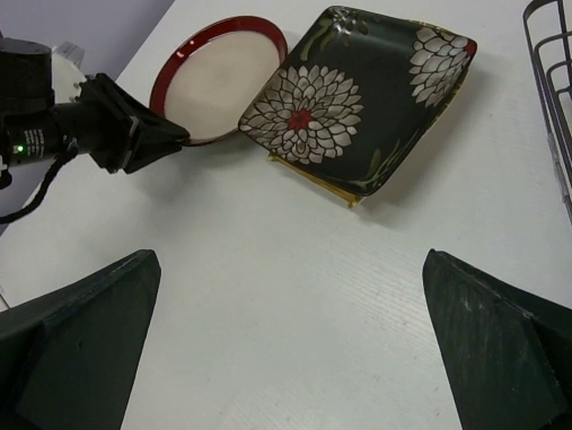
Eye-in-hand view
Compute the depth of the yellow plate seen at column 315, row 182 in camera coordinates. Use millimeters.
442 millimeters
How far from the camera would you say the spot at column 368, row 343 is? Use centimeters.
38.2 centimeters
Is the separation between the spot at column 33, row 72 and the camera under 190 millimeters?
nope
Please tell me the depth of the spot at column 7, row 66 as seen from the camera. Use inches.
14.5 inches
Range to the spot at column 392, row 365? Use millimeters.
366 millimeters
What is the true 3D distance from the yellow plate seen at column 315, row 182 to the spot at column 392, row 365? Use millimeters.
182 millimeters
